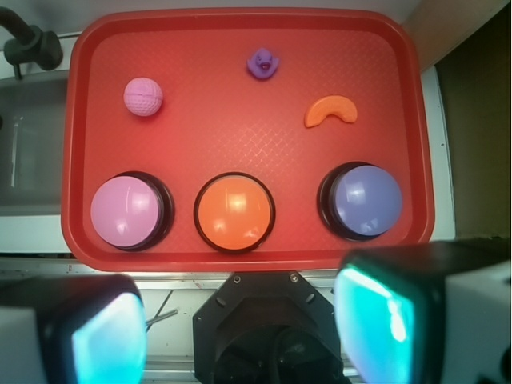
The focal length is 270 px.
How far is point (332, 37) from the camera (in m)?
0.319
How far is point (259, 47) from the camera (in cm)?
31.7
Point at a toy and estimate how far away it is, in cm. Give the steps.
Location: (330, 110)
Edge pixels: (306, 113), (356, 107)
Size in the image = √((356 - 306)² + (113 - 107)²) = 50 px
Real size ≈ 5.9 cm
Distance = focal length · real size / size in the image = 270 · 5.9 / 50 = 31.9 cm
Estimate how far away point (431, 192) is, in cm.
29.5
